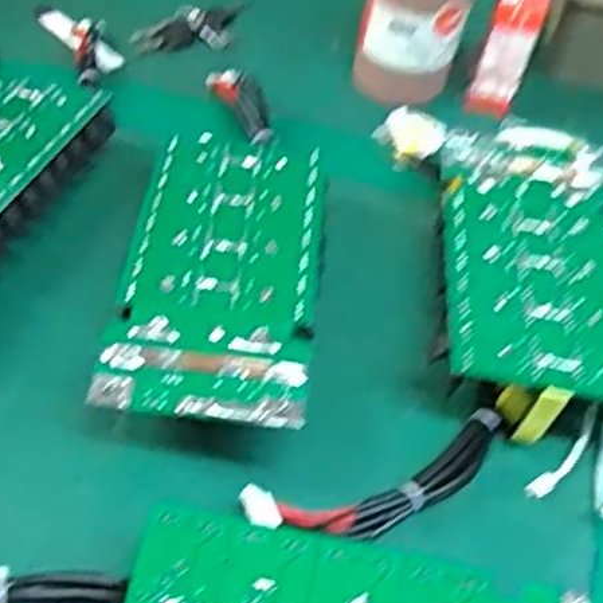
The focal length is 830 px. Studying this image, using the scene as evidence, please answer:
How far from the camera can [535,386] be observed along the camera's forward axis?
52.6 cm

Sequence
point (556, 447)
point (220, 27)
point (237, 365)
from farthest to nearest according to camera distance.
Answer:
point (220, 27) > point (556, 447) > point (237, 365)

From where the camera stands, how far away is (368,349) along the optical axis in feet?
1.975

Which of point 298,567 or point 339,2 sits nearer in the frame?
point 298,567

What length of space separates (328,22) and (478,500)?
0.547 meters

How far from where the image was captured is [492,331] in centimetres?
54.6

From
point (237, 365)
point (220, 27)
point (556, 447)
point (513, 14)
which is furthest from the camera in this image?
point (220, 27)

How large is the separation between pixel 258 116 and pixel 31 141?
207 millimetres

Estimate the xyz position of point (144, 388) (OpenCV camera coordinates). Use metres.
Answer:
(-0.094, 0.052, 0.488)

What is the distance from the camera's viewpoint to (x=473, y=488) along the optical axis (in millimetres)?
535

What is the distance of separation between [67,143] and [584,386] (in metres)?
0.403

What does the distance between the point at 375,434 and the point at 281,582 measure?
170mm

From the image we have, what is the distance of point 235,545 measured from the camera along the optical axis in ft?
1.412

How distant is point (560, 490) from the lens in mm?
546

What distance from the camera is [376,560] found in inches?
17.26

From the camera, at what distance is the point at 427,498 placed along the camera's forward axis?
0.516m

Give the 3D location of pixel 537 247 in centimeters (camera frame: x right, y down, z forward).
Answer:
(16.5, -3.7, 61.4)

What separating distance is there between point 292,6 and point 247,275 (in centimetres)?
44.4

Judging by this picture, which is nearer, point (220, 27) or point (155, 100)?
point (155, 100)

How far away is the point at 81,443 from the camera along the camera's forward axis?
0.515 meters

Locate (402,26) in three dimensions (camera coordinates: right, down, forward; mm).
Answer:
(85, -239, 754)

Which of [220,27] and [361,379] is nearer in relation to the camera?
[361,379]

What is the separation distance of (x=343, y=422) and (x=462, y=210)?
0.605ft
